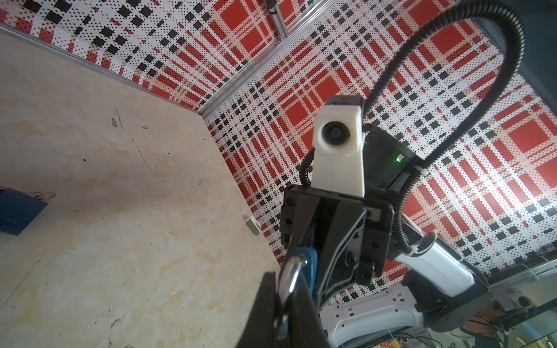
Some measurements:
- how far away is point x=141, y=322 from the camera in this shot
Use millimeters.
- 290 millimeters
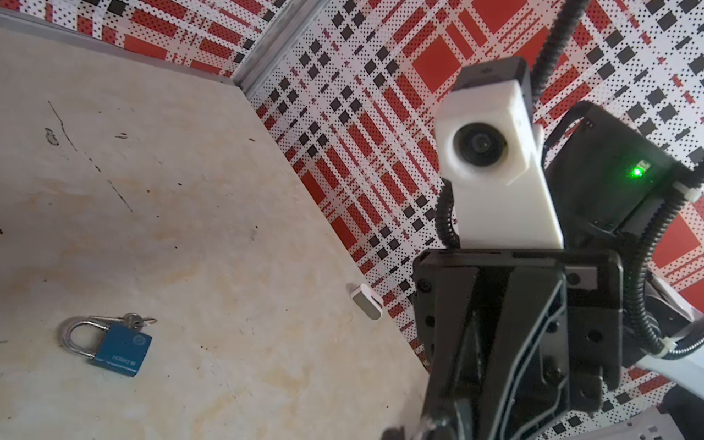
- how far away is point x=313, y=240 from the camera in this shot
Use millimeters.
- 687 millimeters
